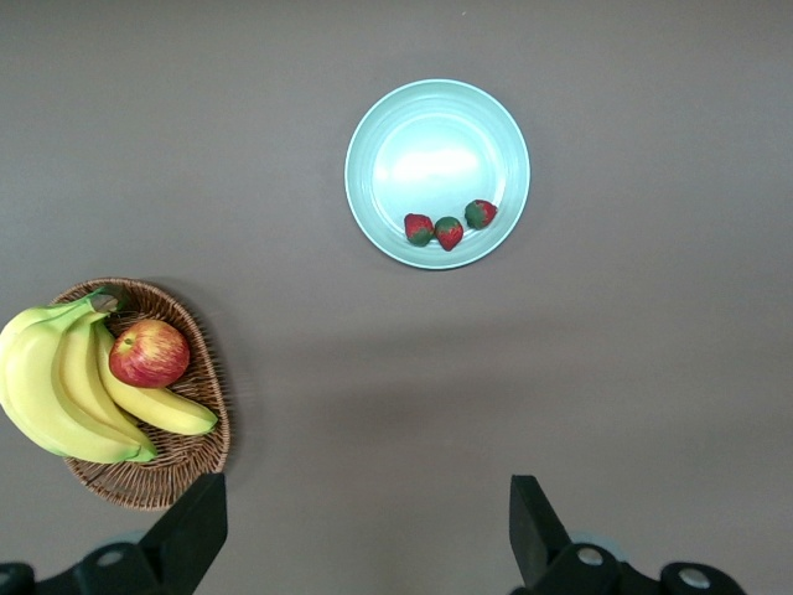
[request] To aim at the plate at (436,148), where should the TCP go, across and up or down? No need to be exact.
[reply] Right 5 cm, then up 20 cm.
[request] How would you describe where the small red strawberry at (480,211) is, relative to the fingers, on all three gripper axes? No need to be exact.
[reply] Right 9 cm, then up 13 cm, then forward 36 cm.
[request] Along the gripper's pointing direction, would the plate at (436,148) lie beyond a 20 cm advance? Reply YES or NO.
[reply] YES.
